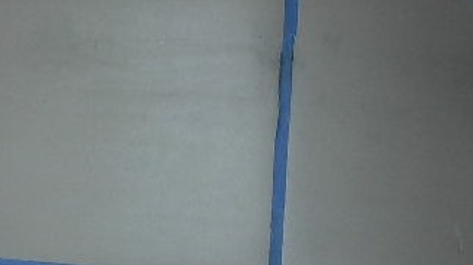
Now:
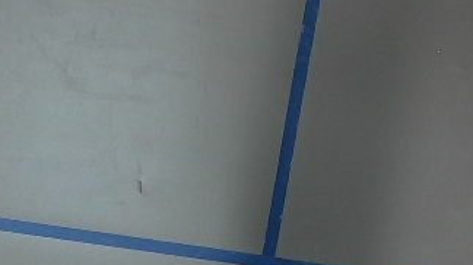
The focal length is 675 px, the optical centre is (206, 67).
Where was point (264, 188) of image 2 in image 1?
out of view
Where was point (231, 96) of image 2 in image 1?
out of view
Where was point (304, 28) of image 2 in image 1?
out of view
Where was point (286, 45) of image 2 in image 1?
out of view
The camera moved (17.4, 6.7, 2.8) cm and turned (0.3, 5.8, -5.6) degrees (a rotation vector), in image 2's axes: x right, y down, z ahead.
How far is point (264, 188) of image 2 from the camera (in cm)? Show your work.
Same point in image 1: out of view, so can't triangulate
Depth by eye ≈ 50.2 cm
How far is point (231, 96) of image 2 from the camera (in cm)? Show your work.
Same point in image 1: out of view, so can't triangulate
Depth by eye ≈ 49.2 cm
